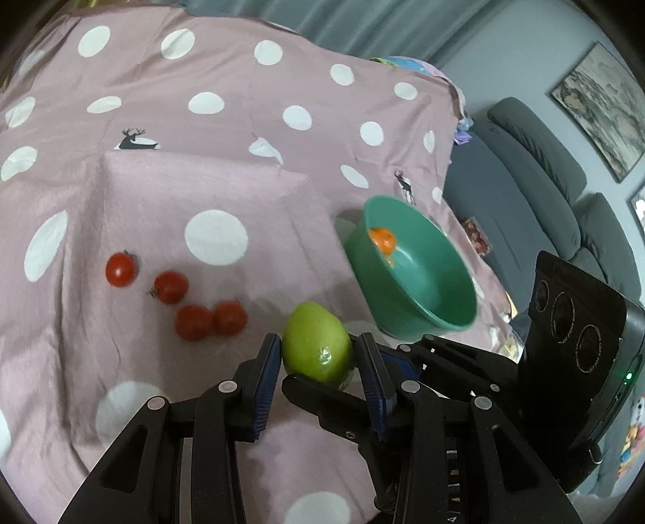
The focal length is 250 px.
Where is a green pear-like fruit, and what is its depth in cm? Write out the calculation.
Pixel: (317, 344)
Endpoints: (283, 331), (353, 354)
Span in the image = sqrt((353 - 283)^2 + (354 - 331)^2) = 74 px
Physical span: about 3.5 cm
Distance from the camera = focal length * physical span / span in the image = 250 * 3.5 / 74 = 11.8 cm
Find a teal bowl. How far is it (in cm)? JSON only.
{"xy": [419, 290], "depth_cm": 37.3}
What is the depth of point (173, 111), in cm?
29.9
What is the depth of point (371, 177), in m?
0.52
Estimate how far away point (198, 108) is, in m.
0.33
